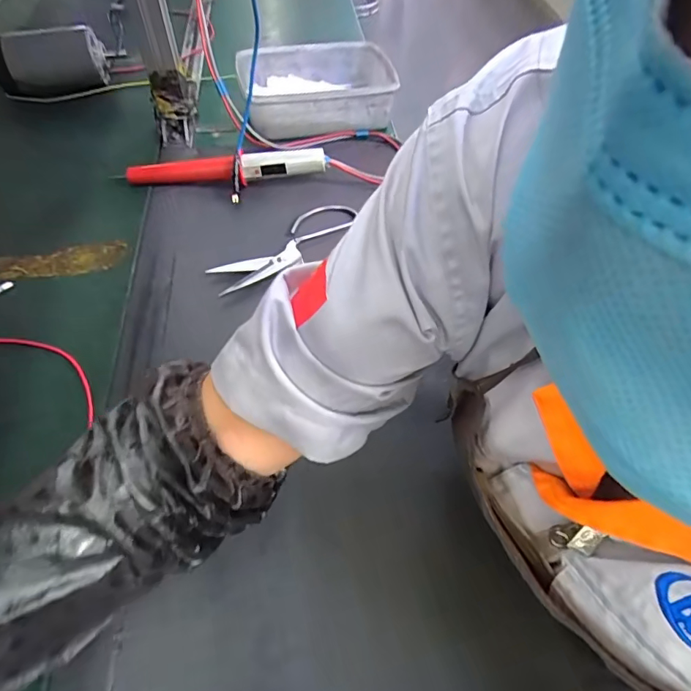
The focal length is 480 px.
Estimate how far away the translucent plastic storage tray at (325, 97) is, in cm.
71.0
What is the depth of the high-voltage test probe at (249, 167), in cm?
61.2
